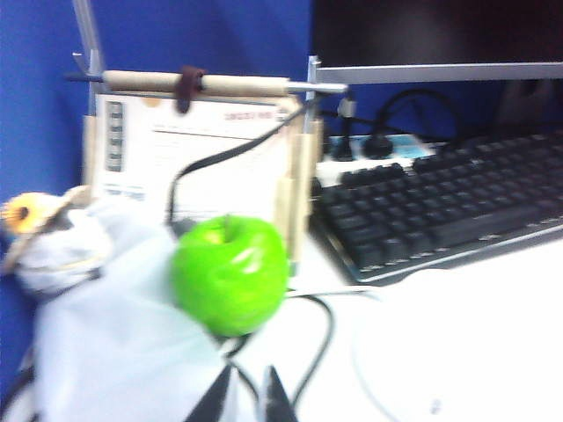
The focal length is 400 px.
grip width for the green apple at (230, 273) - 77 millimetres.
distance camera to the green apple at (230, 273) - 240 millimetres.
